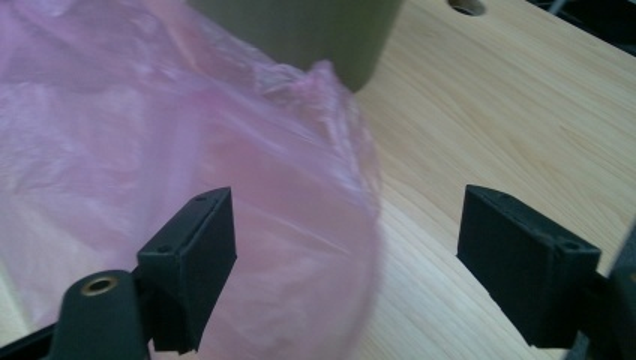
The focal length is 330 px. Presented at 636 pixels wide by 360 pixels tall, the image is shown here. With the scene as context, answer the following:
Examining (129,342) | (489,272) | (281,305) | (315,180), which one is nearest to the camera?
(129,342)

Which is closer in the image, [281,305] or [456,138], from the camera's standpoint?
[281,305]

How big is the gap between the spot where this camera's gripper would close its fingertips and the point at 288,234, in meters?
0.094

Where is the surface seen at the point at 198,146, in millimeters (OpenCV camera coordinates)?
(-83, -24, 228)

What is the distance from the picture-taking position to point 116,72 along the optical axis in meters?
0.258

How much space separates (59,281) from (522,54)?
17.28 inches

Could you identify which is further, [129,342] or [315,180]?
[315,180]

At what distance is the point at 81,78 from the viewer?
251 mm

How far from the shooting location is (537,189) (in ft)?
0.793

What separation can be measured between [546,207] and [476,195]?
0.619 feet

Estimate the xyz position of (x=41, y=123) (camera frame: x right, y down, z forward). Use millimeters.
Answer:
(-191, -39, 224)

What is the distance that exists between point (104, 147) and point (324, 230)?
0.524 ft

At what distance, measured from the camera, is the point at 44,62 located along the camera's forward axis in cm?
25.7

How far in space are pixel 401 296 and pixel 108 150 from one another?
210 mm

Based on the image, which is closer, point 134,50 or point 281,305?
point 281,305

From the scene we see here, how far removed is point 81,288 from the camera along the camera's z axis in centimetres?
6.0

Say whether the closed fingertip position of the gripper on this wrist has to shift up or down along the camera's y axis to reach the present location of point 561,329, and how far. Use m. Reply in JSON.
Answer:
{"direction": "down", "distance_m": 0.025}

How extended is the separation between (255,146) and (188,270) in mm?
173

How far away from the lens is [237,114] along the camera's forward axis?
0.249 meters

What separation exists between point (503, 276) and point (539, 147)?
239mm

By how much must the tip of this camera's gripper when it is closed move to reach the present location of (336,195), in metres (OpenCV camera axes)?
(0.004, 0.004, 0.105)

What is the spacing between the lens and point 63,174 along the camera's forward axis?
0.205 m

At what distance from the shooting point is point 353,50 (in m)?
0.249

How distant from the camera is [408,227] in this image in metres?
0.211

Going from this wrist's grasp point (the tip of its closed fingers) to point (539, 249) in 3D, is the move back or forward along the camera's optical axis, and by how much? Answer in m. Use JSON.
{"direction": "back", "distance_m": 0.045}

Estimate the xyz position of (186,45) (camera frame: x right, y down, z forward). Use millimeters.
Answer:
(-114, -117, 282)

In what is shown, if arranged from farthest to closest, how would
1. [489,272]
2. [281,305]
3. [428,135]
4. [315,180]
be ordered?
1. [428,135]
2. [315,180]
3. [281,305]
4. [489,272]
